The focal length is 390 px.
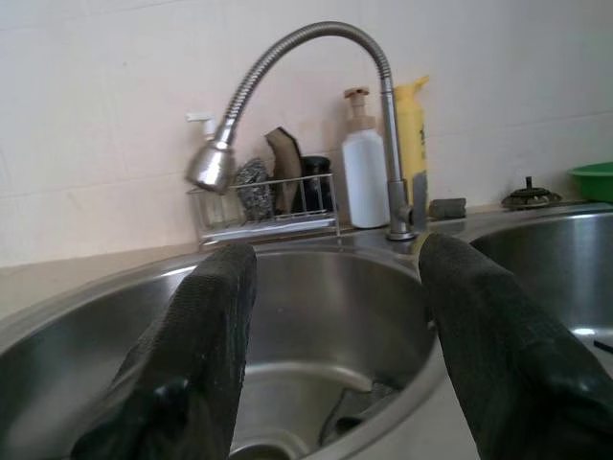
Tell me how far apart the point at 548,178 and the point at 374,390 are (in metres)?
0.411

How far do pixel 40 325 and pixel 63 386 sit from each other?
0.064 m

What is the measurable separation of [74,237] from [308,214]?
1.260 feet

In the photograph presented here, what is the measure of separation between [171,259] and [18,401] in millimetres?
235

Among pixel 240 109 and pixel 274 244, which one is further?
pixel 274 244

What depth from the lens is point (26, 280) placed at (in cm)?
53.3

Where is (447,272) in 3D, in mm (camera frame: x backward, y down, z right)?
(-84, 10, 31)

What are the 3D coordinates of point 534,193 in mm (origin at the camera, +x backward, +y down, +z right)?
(-541, -45, 323)

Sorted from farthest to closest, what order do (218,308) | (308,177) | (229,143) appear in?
(308,177) → (229,143) → (218,308)

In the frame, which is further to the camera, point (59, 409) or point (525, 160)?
point (525, 160)

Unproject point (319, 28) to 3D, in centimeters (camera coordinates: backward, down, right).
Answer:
(-40.1, -20.4, 1.5)

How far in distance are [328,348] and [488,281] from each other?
1.431 ft

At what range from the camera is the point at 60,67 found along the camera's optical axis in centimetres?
56.6

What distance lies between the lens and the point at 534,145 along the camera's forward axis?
1.865 feet

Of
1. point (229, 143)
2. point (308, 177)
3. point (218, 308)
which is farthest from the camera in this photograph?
point (308, 177)

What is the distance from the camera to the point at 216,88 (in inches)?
22.21

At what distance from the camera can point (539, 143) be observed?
1.863 ft

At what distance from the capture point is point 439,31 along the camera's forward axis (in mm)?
537

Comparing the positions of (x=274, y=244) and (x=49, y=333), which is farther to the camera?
(x=274, y=244)

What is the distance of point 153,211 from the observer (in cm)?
60.6

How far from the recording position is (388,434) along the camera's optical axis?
0.178 meters

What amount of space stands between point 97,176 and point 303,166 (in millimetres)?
328

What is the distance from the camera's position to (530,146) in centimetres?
56.9
